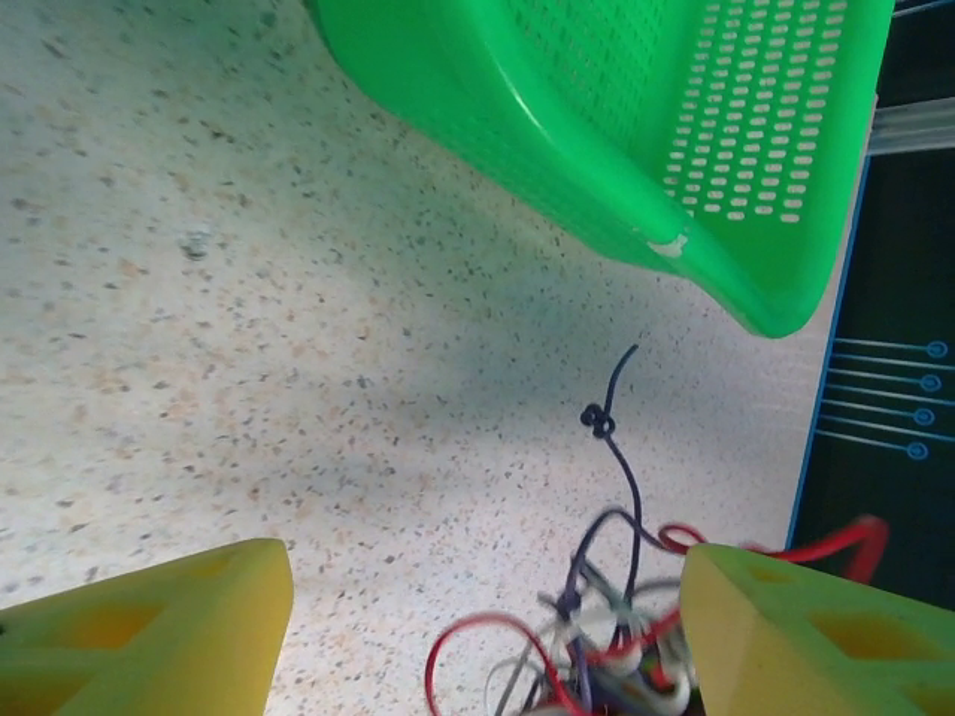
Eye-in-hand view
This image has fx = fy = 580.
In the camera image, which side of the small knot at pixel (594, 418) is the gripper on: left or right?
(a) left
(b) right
(a) left
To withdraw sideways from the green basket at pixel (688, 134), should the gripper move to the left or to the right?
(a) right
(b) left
(b) left
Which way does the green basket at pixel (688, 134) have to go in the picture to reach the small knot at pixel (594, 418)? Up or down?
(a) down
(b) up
(a) down
